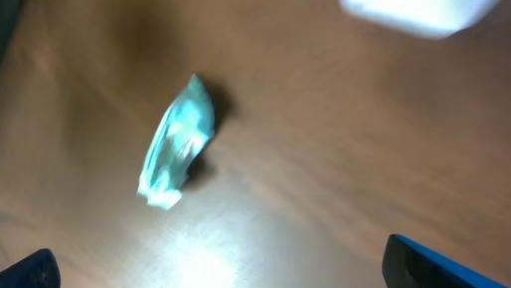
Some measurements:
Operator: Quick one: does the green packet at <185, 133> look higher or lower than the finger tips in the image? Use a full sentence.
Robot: The green packet at <185, 133> is higher in the image.
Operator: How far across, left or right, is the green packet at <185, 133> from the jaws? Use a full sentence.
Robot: The lateral shift required before the jaws line up with the green packet at <185, 133> is 2.4 centimeters to the left.
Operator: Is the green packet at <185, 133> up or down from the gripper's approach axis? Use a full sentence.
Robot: In the gripper's frame, pointing straight at the green packet at <185, 133> requires the gripper to move down.
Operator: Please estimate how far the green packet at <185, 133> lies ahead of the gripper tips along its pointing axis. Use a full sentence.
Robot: In the gripper's forward direction, the gap from the tips to the green packet at <185, 133> measures 19.1 centimeters.
